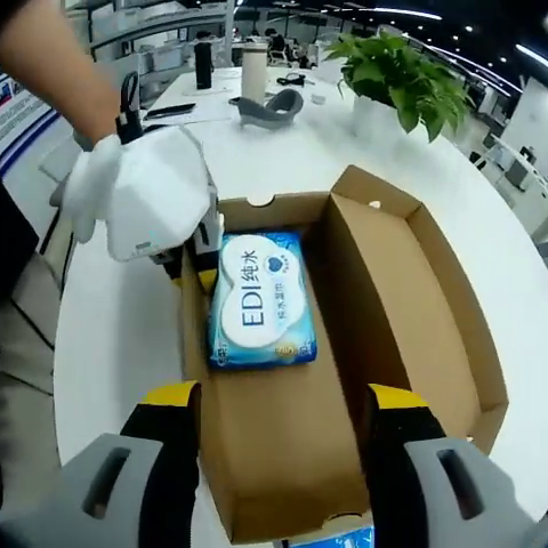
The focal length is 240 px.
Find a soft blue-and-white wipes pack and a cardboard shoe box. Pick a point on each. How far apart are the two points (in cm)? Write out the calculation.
Soft blue-and-white wipes pack: at (260, 322), depth ≈ 19.7 cm
Cardboard shoe box: at (397, 314), depth ≈ 18.3 cm
Gap across the image ≈ 11.5 cm
Depth gap = 19.7 - 18.3 = 1.4 cm
Distance = √(gap across the image² + depth gap²) = √(11.5² + 1.4²) = 11.6 cm
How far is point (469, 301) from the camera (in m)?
0.221
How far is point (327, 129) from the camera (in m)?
0.536
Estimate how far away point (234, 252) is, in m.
0.228
